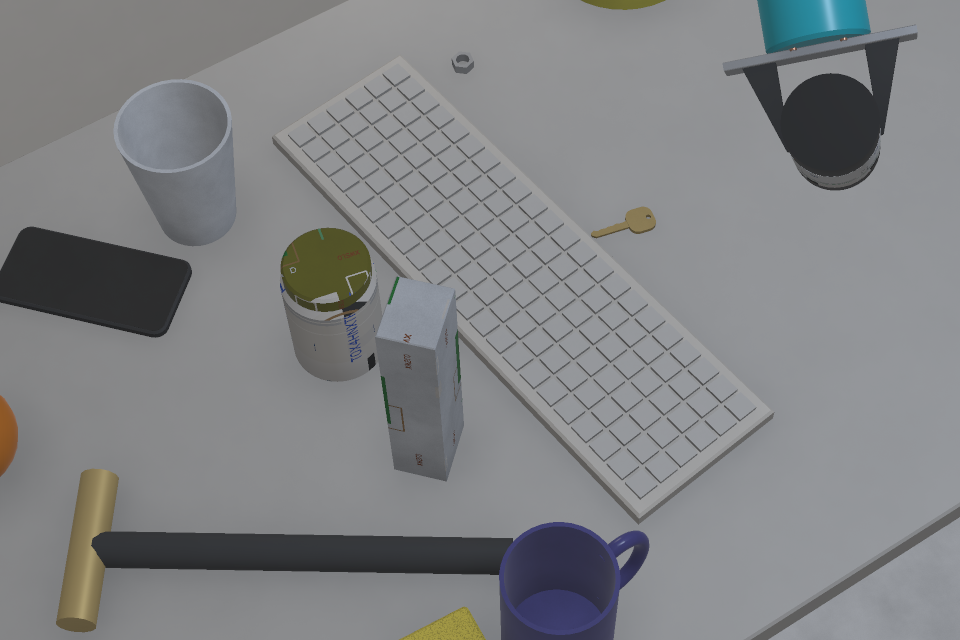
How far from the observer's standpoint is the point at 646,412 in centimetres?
121.5

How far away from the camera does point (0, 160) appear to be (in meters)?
1.864

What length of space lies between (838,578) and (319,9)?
1.059m

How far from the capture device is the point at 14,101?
1.809 m

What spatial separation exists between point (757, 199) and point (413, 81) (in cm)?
29.1

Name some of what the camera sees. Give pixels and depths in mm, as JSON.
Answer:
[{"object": "keyboard", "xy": [526, 287], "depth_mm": 1272}, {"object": "nut", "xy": [460, 58], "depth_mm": 1406}]

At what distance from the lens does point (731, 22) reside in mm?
1425

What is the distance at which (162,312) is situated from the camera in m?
1.279

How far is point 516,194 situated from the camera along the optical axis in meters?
1.317

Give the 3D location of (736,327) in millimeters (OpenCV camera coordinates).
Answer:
(191, 6, 1270)

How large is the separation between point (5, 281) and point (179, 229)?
0.452 feet

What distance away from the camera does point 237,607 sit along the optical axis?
45.79 inches

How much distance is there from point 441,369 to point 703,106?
410mm

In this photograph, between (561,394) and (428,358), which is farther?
(561,394)

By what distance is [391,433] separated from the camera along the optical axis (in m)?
1.166

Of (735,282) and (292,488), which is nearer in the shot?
(292,488)

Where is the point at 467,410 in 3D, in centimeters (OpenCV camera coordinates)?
(-0.9, 6.6, 123.9)

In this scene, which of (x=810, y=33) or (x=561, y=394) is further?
(x=561, y=394)
